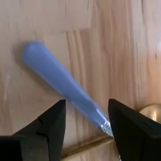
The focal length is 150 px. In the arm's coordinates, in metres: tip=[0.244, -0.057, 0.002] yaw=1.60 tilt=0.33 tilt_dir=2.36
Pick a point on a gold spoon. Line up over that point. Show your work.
Gold spoon: at (159, 113)
Going straight down, the gripper lands at: (82, 100)
Gap right in the picture ≈ 0.083 m
Gap up in the picture ≈ -0.020 m
Picture right, in the arm's axes = (cos(yaw), sin(yaw)) = (cos(1.60), sin(1.60)) = (-0.029, 1.000)
Picture up, in the arm's axes = (-sin(yaw), cos(yaw)) = (-1.000, -0.029)
Move = gap right × picture right + gap up × picture up = 0.083 × (-0.029, 1.000) + (-0.020) × (-1.000, -0.029) = (0.018, 0.084) m
New position = tip + move = (0.244, -0.057) + (0.018, 0.084) = (0.262, 0.027) m
Length of the move = √(0.018² + 0.084²) = 0.086 m
Already lined up (within 0.02 m)? 0.086 ≥ 0.02, so no
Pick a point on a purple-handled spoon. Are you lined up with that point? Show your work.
Purple-handled spoon: at (56, 78)
Going straight down, the gripper lands at: (82, 100)
Gap right in the picture ≈ -0.022 m
Gap up in the picture ≈ 0.020 m
Picture right, in the arm's axes = (cos(yaw), sin(yaw)) = (cos(1.60), sin(1.60)) = (-0.029, 1.000)
Picture up, in the arm's axes = (-sin(yaw), cos(yaw)) = (-1.000, -0.029)
Move = gap right × picture right + gap up × picture up = -0.022 × (-0.029, 1.000) + 0.020 × (-1.000, -0.029) = (-0.019, -0.023) m
New position = tip + move = (0.244, -0.057) + (-0.019, -0.023) = (0.225, -0.080) m
Length of the move = √((-0.019)² + (-0.023)²) = 0.030 m
Lined up (within 0.02 m)? 0.030 ≥ 0.02, so no
